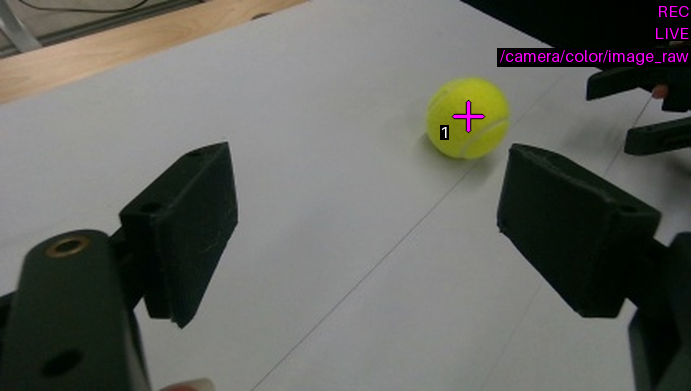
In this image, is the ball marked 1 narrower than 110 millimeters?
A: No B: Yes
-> B
